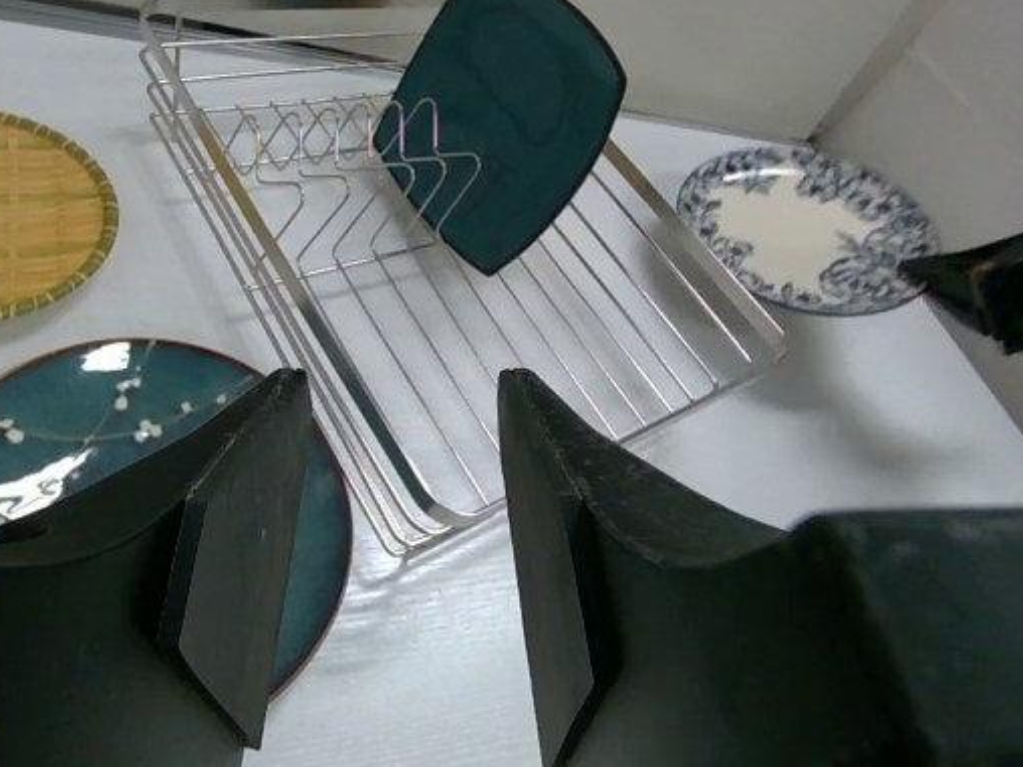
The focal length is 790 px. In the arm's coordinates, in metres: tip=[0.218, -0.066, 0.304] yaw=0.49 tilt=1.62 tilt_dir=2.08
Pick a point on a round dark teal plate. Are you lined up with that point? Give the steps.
Round dark teal plate: at (41, 437)
Spot straight below the gripper: (195, 746)
Gap right in the picture ~ -0.107 m
Gap up in the picture ~ 0.132 m
Picture right, in the arm's axes = (cos(yaw), sin(yaw)) = (cos(0.49), sin(0.49)) = (0.882, 0.471)
Picture up, in the arm's axes = (-sin(yaw), cos(yaw)) = (-0.471, 0.882)
Move = gap right * picture right + gap up * picture up = -0.107 * (0.882, 0.471) + 0.132 * (-0.471, 0.882) = (-0.157, 0.066) m
New position = tip + move = (0.218, -0.066) + (-0.157, 0.066) = (0.061, 0.000) m
Length of the move = sqrt((-0.157)**2 + 0.066**2) = 0.170 m
Lined up (within 0.02 m)? 0.170 >= 0.02, so no
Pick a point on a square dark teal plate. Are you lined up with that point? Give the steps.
Square dark teal plate: at (504, 109)
Spot straight below the gripper: (195, 746)
Gap right in the picture ~ 0.119 m
Gap up in the picture ~ 0.373 m
Picture right, in the arm's axes = (cos(yaw), sin(yaw)) = (cos(0.49), sin(0.49)) = (0.882, 0.471)
Picture up, in the arm's axes = (-sin(yaw), cos(yaw)) = (-0.471, 0.882)
Move = gap right * picture right + gap up * picture up = 0.119 * (0.882, 0.471) + 0.373 * (-0.471, 0.882) = (-0.071, 0.385) m
New position = tip + move = (0.218, -0.066) + (-0.071, 0.385) = (0.147, 0.319) m
Length of the move = sqrt((-0.071)**2 + 0.385**2) = 0.391 m
Lined up (within 0.02 m)? 0.391 >= 0.02, so no
